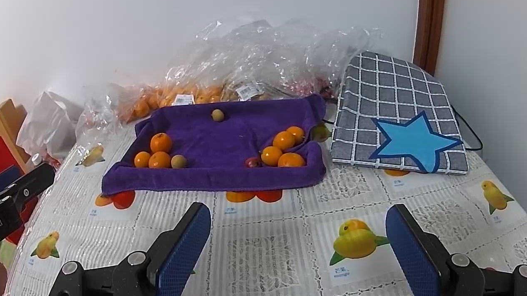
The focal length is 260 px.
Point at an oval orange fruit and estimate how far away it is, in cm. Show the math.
Location: (289, 159)
Endpoints: (278, 160), (303, 159)
Size in the image = sqrt((303 - 278)^2 + (160 - 159)^2) = 25 px
Physical size: about 3.7 cm
Depth = focal length * physical size / size in the image = 260 * 3.7 / 25 = 38.5 cm
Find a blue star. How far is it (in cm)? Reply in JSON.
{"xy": [413, 138], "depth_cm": 41.7}
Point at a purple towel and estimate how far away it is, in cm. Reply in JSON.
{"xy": [215, 150], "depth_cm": 44.4}
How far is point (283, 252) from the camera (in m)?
0.287
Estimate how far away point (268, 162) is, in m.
0.394
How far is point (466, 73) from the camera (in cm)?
51.9
